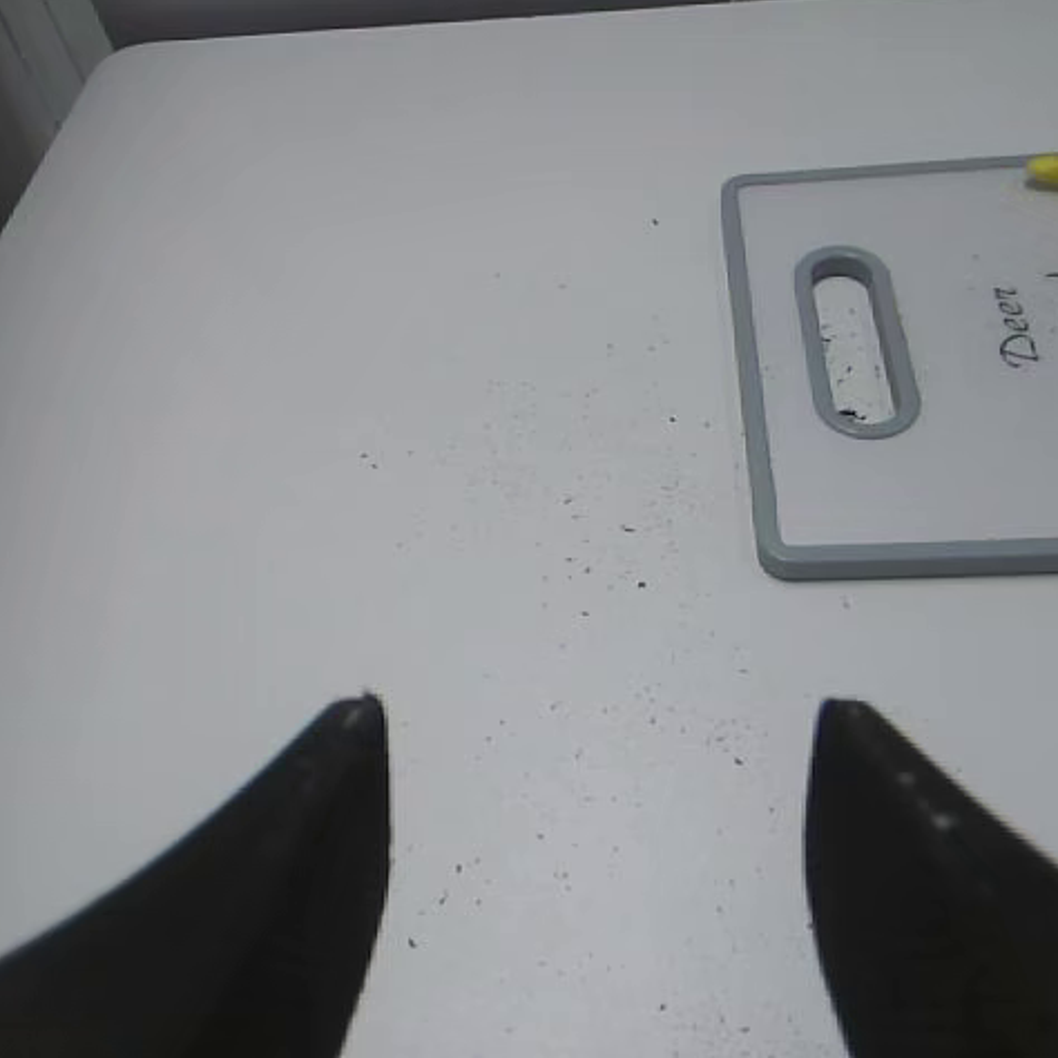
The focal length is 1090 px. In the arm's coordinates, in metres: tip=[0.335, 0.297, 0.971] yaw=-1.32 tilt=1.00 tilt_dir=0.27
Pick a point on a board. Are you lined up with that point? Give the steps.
Board: pixel (974, 489)
Where the gripper would land, going straight down: below the picture
Offset right in the picture ≈ 0.132 m
Offset up in the picture ≈ 0.193 m
Picture right, in the arm's axes = (cos(yaw), sin(yaw)) = (cos(-1.32), sin(-1.32)) = (0.248, -0.969)
Picture up, in the arm's axes = (-sin(yaw), cos(yaw)) = (0.969, 0.248)
Move = offset right × picture right + offset up × picture up = 0.132 × (0.248, -0.969) + 0.193 × (0.969, 0.248) = (0.220, -0.080) m
Target = tip + move = (0.335, 0.297) + (0.220, -0.080) = (0.555, 0.217) m
Distance to move = √(0.220² + (-0.080)²) = 0.234 m
Lined up (within 0.02 m)? 0.234 ≥ 0.02, so no
